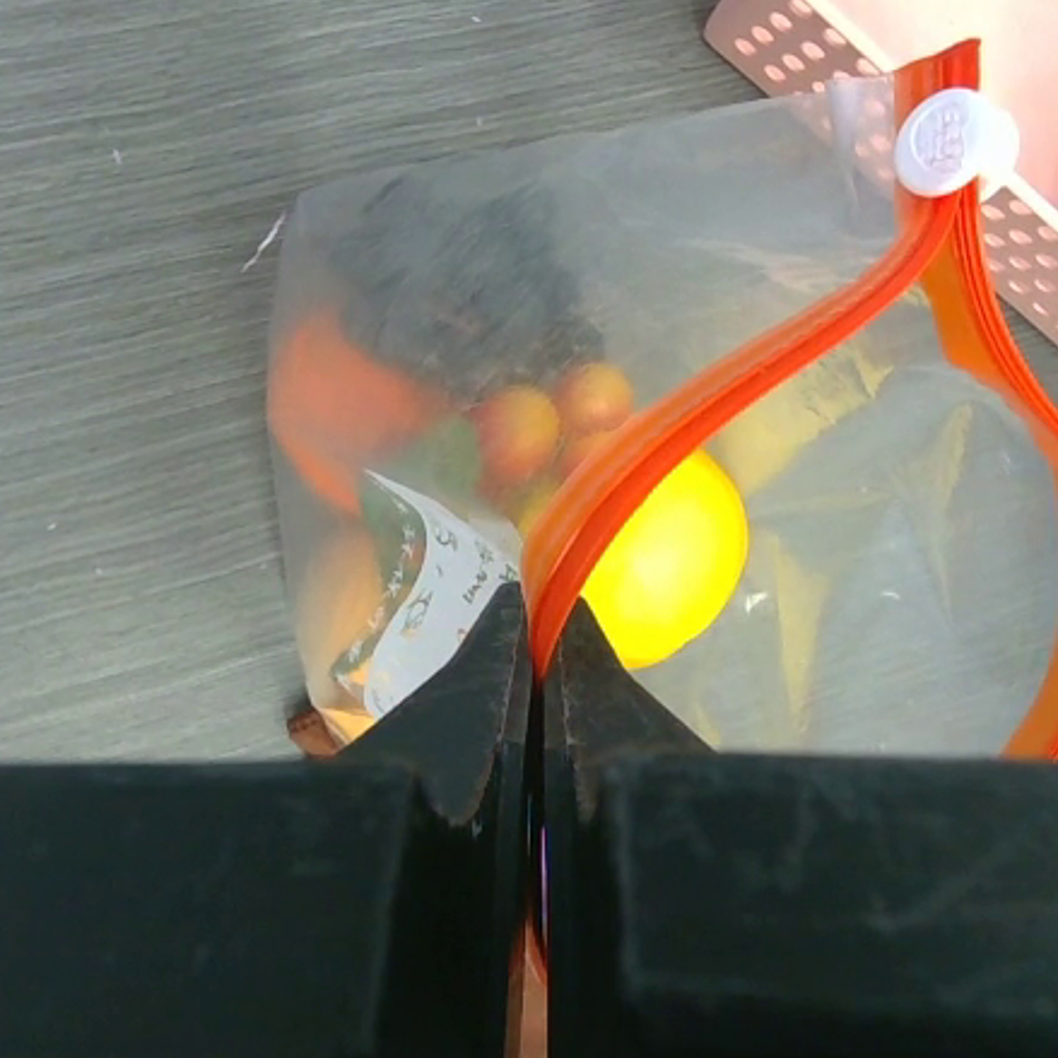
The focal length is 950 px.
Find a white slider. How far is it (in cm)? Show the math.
Pixel: (955, 140)
Opposite edges: (940, 93), (966, 184)
Span in pixels = sqrt((966 - 940)**2 + (184 - 93)**2) = 95 px
Real span ~ 1.4 cm
Depth = focal length * real span / span in pixels = 950 * 1.4 / 95 = 14.0 cm
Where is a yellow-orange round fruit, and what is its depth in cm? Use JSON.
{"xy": [671, 560], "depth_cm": 30.1}
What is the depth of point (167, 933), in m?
0.031
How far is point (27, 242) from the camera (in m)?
0.322
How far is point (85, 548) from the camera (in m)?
0.341
